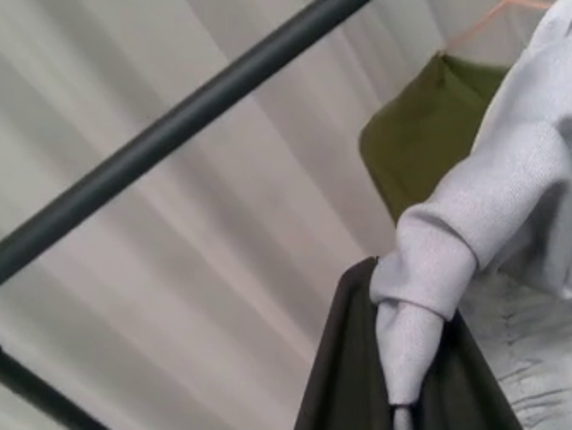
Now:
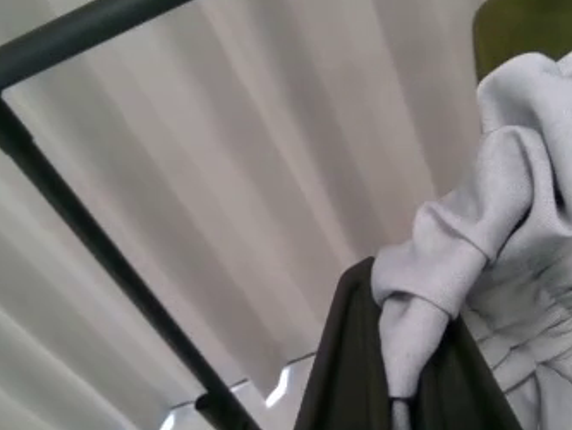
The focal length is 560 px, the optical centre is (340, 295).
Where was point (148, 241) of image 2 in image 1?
[115, 396]
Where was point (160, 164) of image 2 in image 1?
[110, 318]
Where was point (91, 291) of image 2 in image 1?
out of view
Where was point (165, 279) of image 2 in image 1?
[141, 428]
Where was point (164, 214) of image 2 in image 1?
[124, 364]
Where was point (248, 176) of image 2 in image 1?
[197, 306]
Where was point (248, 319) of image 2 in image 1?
out of view
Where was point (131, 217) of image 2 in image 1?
[92, 377]
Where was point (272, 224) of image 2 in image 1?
[232, 344]
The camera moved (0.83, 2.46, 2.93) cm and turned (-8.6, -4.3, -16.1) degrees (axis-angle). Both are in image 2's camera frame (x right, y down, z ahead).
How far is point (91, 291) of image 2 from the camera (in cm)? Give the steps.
Match in image 1: out of view, so can't triangulate
Estimated depth ≈ 140.7 cm
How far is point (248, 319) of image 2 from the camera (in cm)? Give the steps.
Match in image 1: out of view, so can't triangulate
Estimated depth ≈ 153.9 cm
